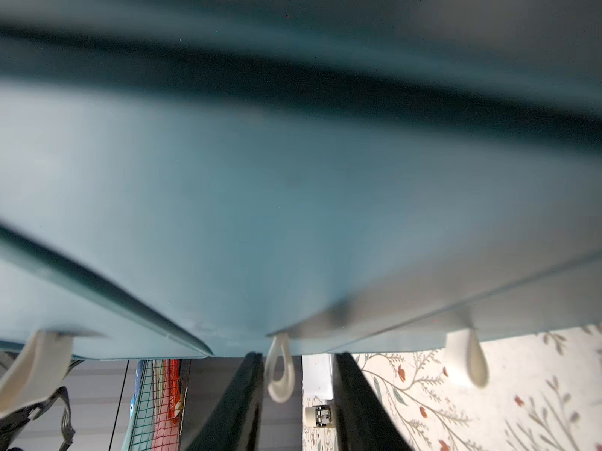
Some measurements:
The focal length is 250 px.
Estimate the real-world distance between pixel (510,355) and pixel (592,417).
0.032 meters
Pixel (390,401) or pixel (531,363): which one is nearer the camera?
Pixel (531,363)
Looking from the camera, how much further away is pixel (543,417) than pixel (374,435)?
0.048 meters
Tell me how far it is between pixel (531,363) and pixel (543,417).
0.019 meters
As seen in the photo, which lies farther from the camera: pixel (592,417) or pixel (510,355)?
Pixel (510,355)
